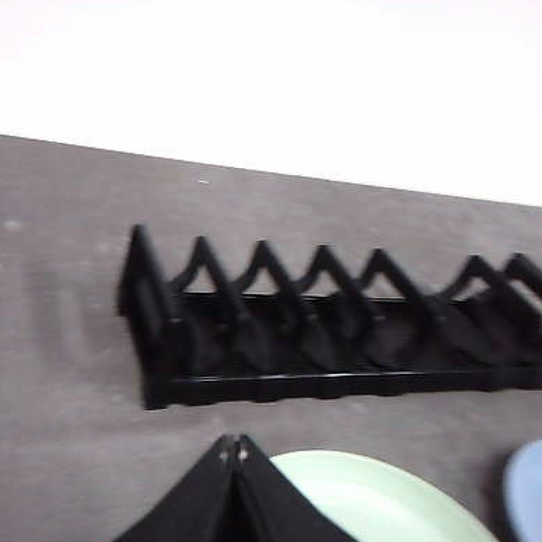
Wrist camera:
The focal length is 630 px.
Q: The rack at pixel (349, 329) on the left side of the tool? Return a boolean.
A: false
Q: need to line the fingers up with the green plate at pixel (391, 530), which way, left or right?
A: That's right.
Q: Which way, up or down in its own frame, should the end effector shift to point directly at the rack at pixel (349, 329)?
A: For pointing at the rack at pixel (349, 329), the required vertical shift in the gripper frame is down.
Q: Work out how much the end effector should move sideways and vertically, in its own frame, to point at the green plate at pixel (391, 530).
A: Move the gripper 3.9 in right and 7.4 in down.
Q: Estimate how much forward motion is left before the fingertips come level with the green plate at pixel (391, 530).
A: It's 8.5 in.
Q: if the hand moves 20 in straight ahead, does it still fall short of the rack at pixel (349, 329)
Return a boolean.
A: false
